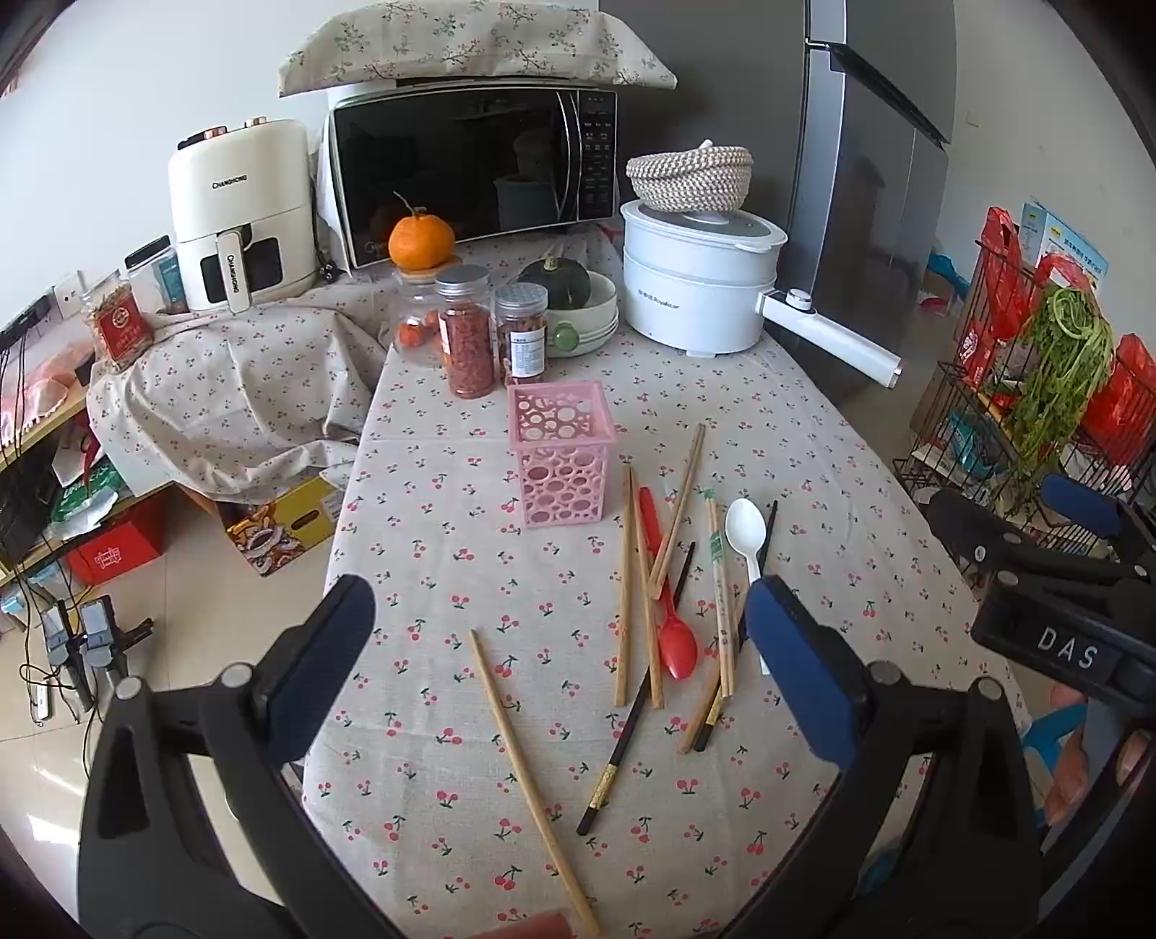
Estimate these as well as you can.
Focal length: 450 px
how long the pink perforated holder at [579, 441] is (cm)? 11.9cm
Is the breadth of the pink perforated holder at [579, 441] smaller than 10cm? Yep
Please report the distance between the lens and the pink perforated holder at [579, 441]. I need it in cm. 31.2cm
